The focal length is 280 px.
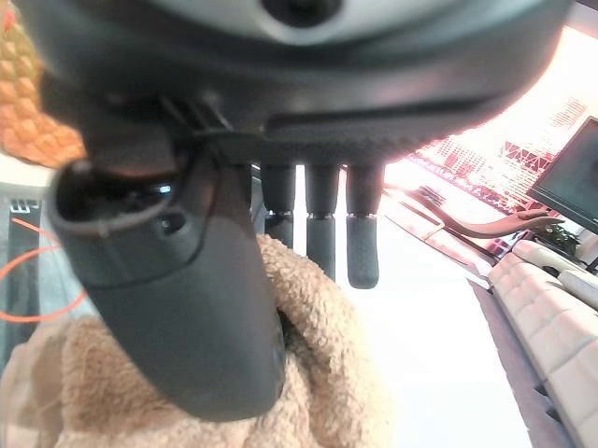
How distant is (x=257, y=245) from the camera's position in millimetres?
74

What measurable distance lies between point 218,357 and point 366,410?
52 millimetres

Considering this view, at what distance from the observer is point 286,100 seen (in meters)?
0.053

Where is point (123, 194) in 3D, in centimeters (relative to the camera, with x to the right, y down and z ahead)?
(-3.2, -0.7, 5.3)

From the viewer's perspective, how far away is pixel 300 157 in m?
0.071

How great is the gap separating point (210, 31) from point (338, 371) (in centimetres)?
8.9

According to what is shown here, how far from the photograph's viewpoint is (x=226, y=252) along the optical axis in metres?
0.060

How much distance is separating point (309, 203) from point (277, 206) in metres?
0.016

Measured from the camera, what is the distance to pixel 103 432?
8.8cm

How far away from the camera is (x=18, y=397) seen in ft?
0.296

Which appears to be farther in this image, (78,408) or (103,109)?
(78,408)

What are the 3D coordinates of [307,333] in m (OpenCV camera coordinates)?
(0.003, 0.031, 0.088)

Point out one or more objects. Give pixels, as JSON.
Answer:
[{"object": "cloth", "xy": [319, 355]}]

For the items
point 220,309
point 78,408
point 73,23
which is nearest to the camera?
point 73,23

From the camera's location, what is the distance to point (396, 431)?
9.6 cm

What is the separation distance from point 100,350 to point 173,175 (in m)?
0.070

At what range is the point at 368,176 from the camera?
0.118 m

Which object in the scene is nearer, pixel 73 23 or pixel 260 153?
pixel 73 23
